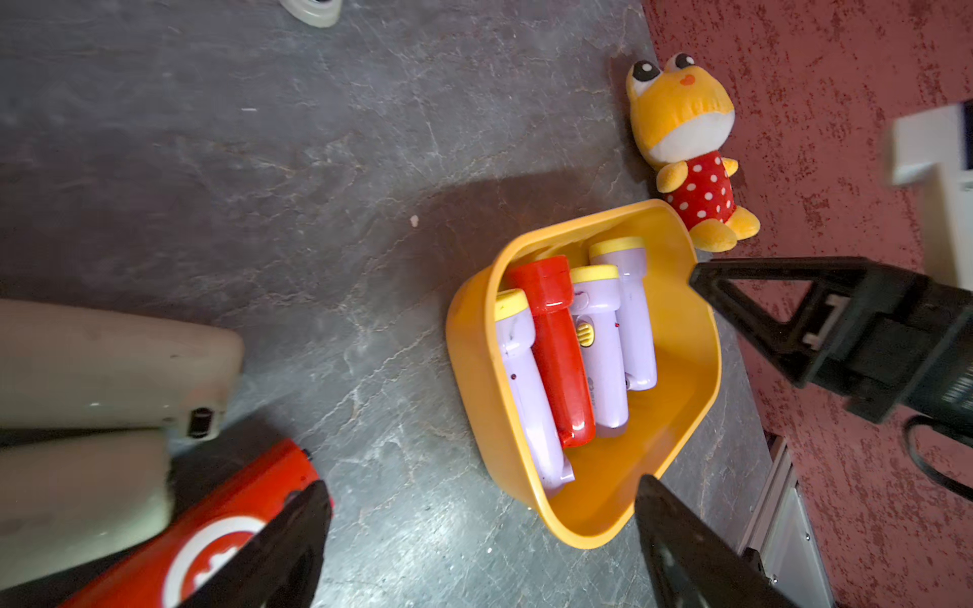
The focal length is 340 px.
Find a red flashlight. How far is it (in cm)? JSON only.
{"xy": [542, 277], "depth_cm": 22.3}
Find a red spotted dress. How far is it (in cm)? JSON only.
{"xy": [701, 199], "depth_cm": 36.7}
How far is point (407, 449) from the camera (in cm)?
19.5
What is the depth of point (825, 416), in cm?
49.9
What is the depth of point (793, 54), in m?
0.422
